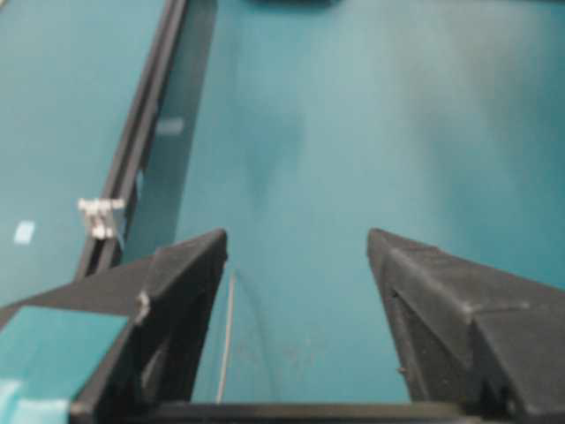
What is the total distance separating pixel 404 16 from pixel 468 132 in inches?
8.37

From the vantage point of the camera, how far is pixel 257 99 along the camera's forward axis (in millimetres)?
533

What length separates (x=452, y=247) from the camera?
1.375 feet

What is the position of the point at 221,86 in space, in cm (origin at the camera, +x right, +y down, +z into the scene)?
(-5.5, -12.7, 54.4)

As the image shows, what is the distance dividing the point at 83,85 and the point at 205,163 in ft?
0.511

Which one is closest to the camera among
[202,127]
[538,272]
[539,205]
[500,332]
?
[500,332]

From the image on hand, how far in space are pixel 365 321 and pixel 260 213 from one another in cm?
11.7

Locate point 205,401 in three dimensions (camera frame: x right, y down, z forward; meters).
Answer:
(-0.042, 0.104, 0.328)

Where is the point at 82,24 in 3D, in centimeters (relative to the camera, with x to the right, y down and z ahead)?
(-20.6, -20.5, 60.1)

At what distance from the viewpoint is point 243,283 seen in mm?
387

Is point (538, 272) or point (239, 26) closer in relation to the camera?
point (538, 272)

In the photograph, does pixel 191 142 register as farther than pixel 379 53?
No

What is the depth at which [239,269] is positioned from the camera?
39.5 cm

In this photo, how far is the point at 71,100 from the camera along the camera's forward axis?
1.681 feet

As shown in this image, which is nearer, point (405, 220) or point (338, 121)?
point (405, 220)

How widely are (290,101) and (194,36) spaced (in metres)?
0.145

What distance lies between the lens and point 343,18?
0.645m

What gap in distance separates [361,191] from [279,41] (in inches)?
9.06

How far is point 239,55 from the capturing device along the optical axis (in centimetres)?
58.1

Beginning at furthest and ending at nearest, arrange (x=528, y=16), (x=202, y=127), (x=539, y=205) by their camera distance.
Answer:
1. (x=528, y=16)
2. (x=202, y=127)
3. (x=539, y=205)

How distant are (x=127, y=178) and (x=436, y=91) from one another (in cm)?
31.8

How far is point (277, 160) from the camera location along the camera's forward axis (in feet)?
1.560

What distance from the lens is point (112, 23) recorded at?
606 mm
